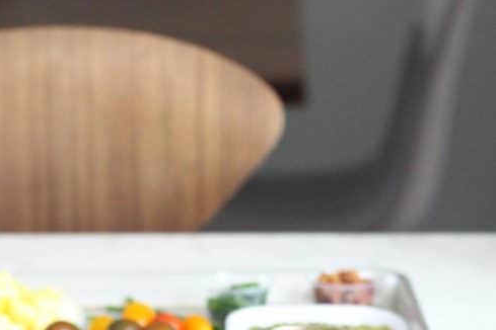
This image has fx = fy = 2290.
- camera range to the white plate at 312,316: 1.9 m
